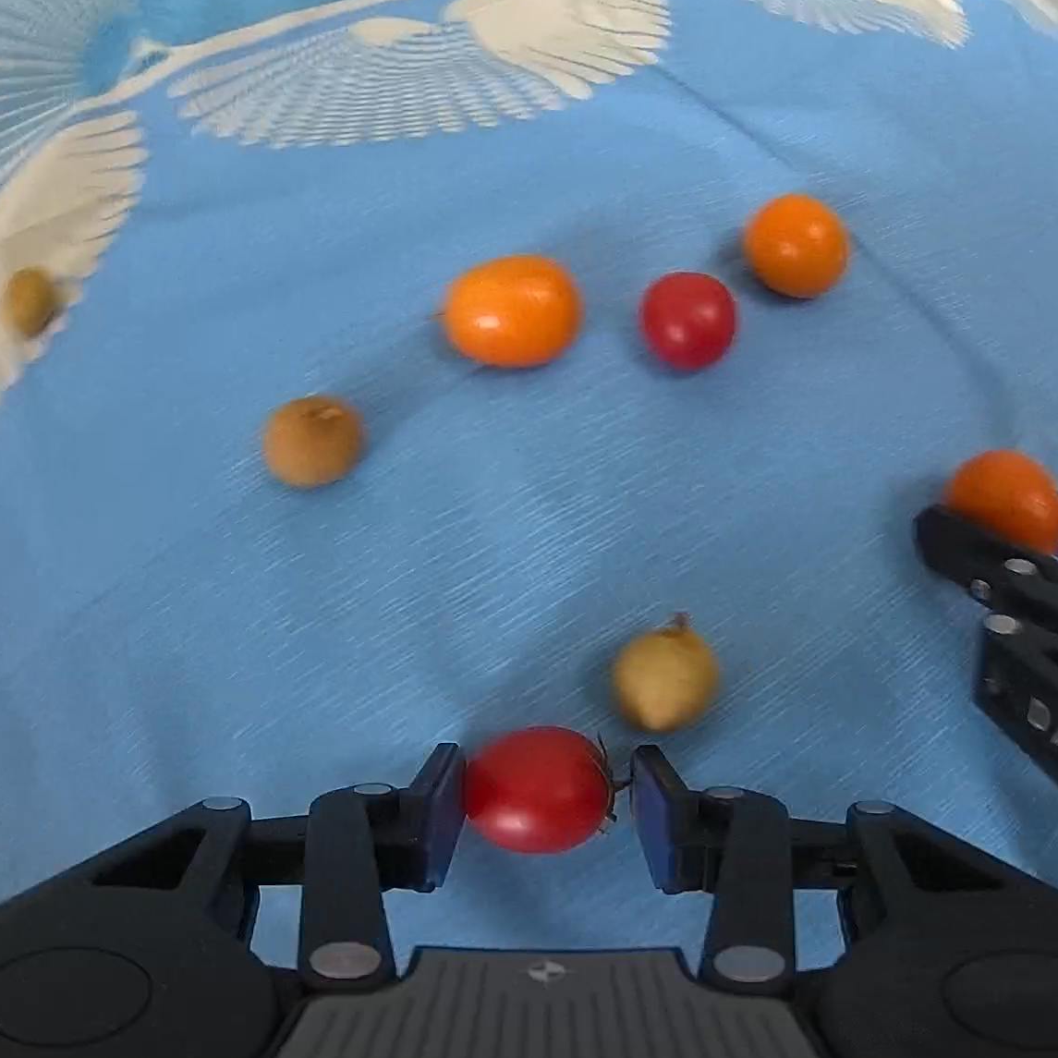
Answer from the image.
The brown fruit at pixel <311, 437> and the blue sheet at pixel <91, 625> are 9.0 cm apart.
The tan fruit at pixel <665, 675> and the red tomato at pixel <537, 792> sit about 4.0 cm from each other.
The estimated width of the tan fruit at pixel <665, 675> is 2.5 cm.
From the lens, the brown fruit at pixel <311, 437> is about 16.9 cm away.
